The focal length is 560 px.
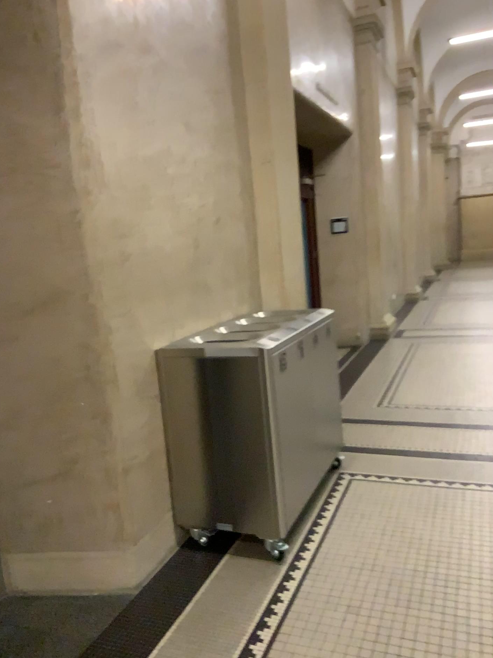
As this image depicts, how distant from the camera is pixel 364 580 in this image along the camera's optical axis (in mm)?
2382

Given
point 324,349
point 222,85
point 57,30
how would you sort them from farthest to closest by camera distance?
1. point 222,85
2. point 324,349
3. point 57,30

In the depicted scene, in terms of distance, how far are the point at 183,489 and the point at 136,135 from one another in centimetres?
171

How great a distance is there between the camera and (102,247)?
7.60 ft

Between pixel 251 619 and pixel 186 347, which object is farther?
pixel 186 347

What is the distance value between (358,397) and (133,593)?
297 cm

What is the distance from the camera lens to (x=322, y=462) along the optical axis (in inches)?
127

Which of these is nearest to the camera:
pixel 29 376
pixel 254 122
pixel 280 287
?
pixel 29 376

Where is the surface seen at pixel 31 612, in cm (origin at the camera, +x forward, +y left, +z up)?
(240, 91, -120)

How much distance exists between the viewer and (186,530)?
112 inches

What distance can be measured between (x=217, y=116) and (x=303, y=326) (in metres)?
1.43

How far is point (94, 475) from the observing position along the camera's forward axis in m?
2.41

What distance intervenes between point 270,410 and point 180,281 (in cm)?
86

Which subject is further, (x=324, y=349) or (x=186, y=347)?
(x=324, y=349)

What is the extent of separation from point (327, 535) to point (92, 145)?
209 centimetres

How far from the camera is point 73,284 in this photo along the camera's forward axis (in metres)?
2.28

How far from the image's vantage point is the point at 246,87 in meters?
3.70

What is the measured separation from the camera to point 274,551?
2633mm

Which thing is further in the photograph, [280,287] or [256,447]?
[280,287]

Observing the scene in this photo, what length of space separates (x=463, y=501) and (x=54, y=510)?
2.06 metres

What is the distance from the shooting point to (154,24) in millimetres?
2716

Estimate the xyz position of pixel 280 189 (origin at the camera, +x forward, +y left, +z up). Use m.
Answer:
(3.98, -0.24, 0.98)

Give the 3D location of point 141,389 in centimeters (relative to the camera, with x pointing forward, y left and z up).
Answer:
(255, 47, -27)
